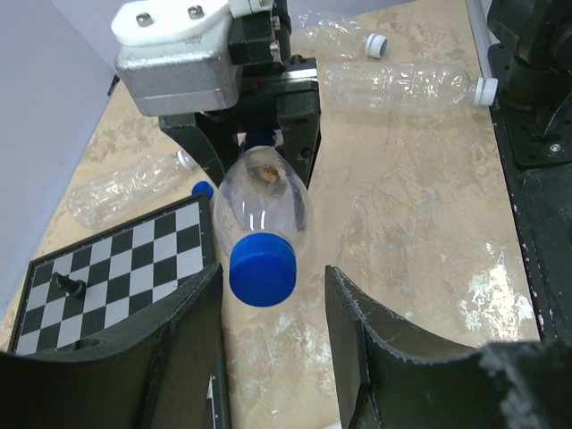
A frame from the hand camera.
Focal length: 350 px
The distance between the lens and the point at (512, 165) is 37.8 cm.
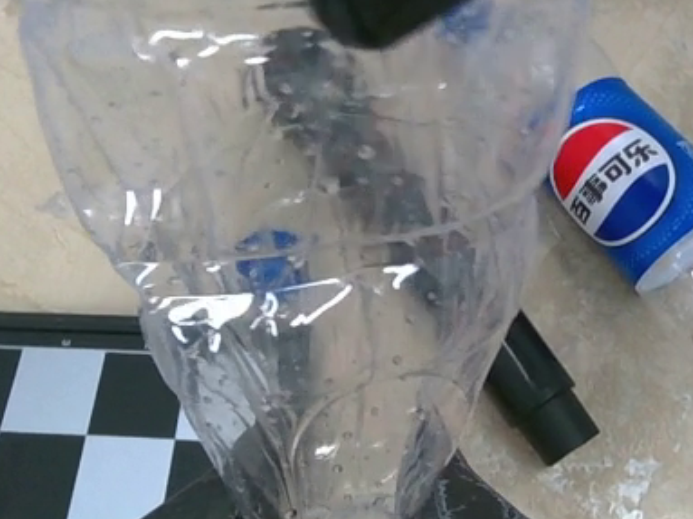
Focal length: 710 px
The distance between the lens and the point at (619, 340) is 29.8 cm.
